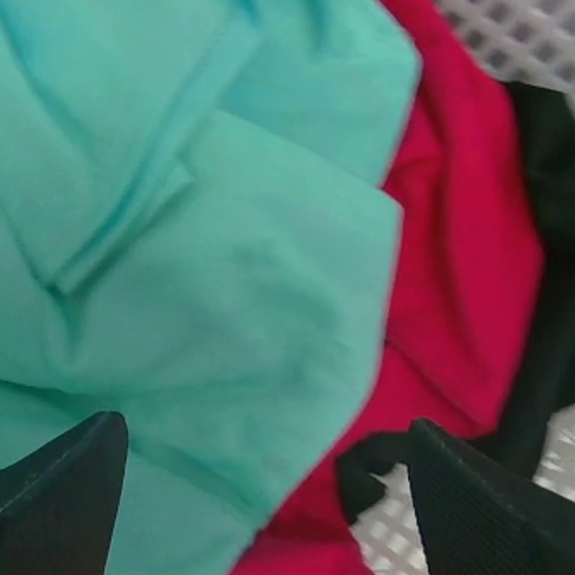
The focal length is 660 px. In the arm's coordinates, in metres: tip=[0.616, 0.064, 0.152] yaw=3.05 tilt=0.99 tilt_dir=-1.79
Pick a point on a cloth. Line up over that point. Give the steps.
Cloth: at (41, 203)
Where the gripper would land: (220, 427)
Gap right in the picture: about -0.056 m
Gap up in the picture: about 0.063 m
Picture right, in the arm's axes = (cos(yaw), sin(yaw)) = (cos(3.05), sin(3.05)) = (-0.996, 0.091)
Picture up, in the arm's axes = (-sin(yaw), cos(yaw)) = (-0.091, -0.996)
Move = gap right * picture right + gap up * picture up = -0.056 * (-0.996, 0.091) + 0.063 * (-0.091, -0.996) = (0.050, -0.068) m
Goal = tip + move = (0.616, 0.064) + (0.050, -0.068) = (0.666, -0.004) m
Length of the move = sqrt(0.050^2 + (-0.068)^2) = 0.084 m
Lined up already (within 0.02 m)? 0.084 >= 0.02, so no
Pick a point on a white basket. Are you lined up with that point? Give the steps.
White basket: at (562, 16)
Where the gripper would land: (220, 427)
Gap right in the picture: about 0.101 m
Gap up in the picture: about 0.130 m
Picture right, in the arm's axes = (cos(yaw), sin(yaw)) = (cos(3.05), sin(3.05)) = (-0.996, 0.091)
Picture up, in the arm's axes = (-sin(yaw), cos(yaw)) = (-0.091, -0.996)
Move = gap right * picture right + gap up * picture up = 0.101 * (-0.996, 0.091) + 0.130 * (-0.091, -0.996) = (-0.112, -0.120) m
Goal = tip + move = (0.616, 0.064) + (-0.112, -0.120) = (0.504, -0.056) m
Length of the move = sqrt((-0.112)^2 + (-0.120)^2) = 0.164 m
Lined up (within 0.02 m)? 0.164 >= 0.02, so no
